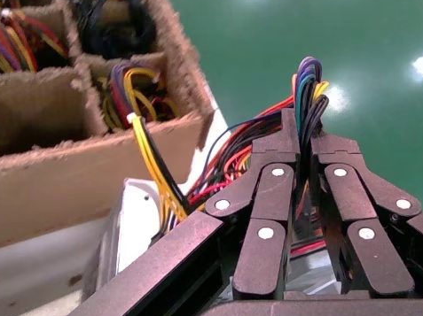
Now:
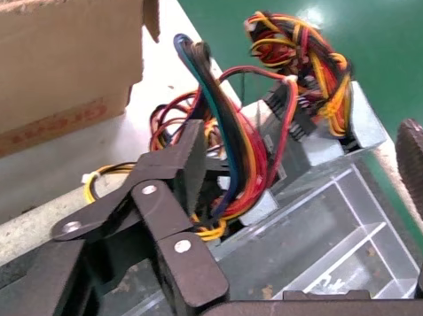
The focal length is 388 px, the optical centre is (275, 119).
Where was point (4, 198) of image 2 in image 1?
[66, 262]
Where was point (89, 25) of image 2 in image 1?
[162, 149]
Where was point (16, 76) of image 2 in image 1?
[106, 181]
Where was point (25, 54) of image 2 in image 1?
[116, 168]
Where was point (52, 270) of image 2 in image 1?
on the gripper
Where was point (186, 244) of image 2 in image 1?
on the gripper
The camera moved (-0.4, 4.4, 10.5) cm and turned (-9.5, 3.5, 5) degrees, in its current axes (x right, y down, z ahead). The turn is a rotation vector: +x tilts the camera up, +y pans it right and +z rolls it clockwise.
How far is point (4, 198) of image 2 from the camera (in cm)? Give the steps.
Match in image 1: (66, 262)
Lens distortion: small
With the camera's turn undone = (66, 262) rotated by (9.5, -3.5, -5) degrees = (56, 214)
Shift in x = 56 − 4 = 52 px
Pixels from centre = 56 − 275 = -219 px
Depth = (focal length × move right − pixels from centre × move ahead) ÷ shift = (388 × (-0.4) − (-219) × 10.5) ÷ 52 = (-155.2 − (-2299.5)) ÷ 52 = 2144.3 ÷ 52 = 41.2 cm
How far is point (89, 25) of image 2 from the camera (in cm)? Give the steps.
Match in image 1: (162, 149)
Lens distortion: small
With the camera's turn undone = (162, 149) rotated by (9.5, -3.5, -5) degrees = (136, 96)
Shift in y = 96 − 25 = 71 px
Pixels from centre = 96 − 119 = -23 px
Depth = (focal length × move down − pixels from centre × move ahead) ÷ shift = (388 × 4.4 − (-23) × 10.5) ÷ 71 = (1707.2 − (-241.5)) ÷ 71 = 1948.7 ÷ 71 = 27.4 cm
